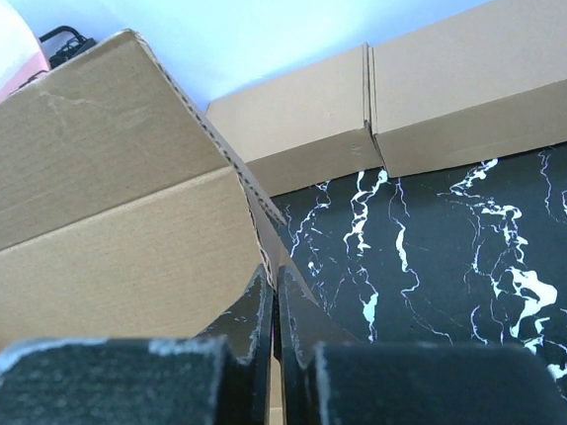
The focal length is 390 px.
- Which is more close to camera, the surface at (42, 312) or the surface at (540, 301)?
- the surface at (42, 312)
- Please determine how far apart the surface at (42, 312) and the surface at (199, 22) are.
- approx. 438mm
- The surface at (403, 256) to the surface at (14, 113), how far?
- approx. 311mm
- Going by depth from the camera, is the surface at (199, 22) the nearer one relative to the surface at (14, 113)? (Y/N)
- N
